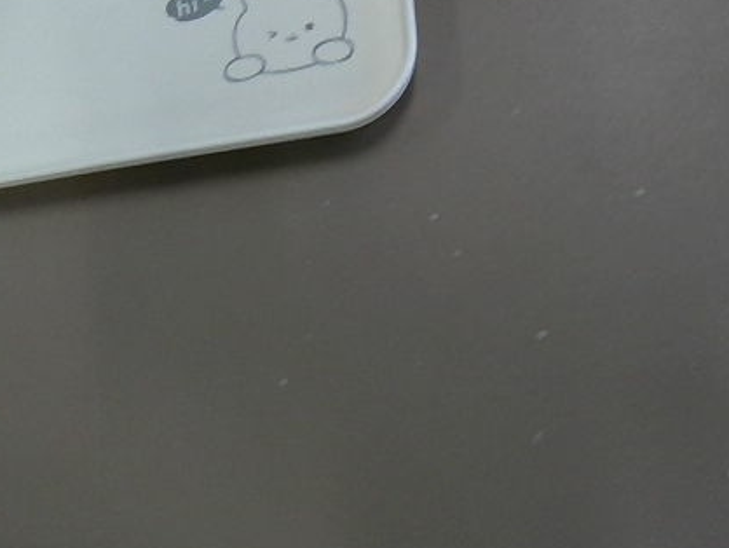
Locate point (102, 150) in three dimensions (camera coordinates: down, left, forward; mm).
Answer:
(-56, 119, 367)

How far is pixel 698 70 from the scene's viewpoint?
31.2cm

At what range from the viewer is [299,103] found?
34.9 centimetres

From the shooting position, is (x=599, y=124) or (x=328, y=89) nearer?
(x=599, y=124)

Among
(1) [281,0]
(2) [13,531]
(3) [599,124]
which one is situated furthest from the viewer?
(1) [281,0]

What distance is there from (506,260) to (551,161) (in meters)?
0.044

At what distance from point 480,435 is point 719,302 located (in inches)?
3.91

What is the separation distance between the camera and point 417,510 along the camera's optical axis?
0.985ft

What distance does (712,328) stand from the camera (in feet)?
0.950

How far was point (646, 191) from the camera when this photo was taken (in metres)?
0.307

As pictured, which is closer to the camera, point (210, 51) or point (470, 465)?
point (470, 465)

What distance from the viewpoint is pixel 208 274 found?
13.51 inches

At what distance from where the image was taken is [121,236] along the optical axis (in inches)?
14.09

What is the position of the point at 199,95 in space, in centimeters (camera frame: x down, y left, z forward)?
(-8.0, 7.4, 36.2)

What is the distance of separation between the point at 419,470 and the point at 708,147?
0.539 feet

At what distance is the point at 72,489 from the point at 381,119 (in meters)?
0.200

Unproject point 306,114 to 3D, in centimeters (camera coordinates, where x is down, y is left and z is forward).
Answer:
(-6.9, 2.5, 34.6)

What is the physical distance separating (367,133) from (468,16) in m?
0.066

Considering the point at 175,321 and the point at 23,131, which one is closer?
the point at 175,321

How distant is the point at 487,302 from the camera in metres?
0.311

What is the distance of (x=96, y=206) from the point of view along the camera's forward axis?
0.365 m

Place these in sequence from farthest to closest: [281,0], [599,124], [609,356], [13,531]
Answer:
1. [281,0]
2. [13,531]
3. [599,124]
4. [609,356]

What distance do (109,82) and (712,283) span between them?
0.904ft
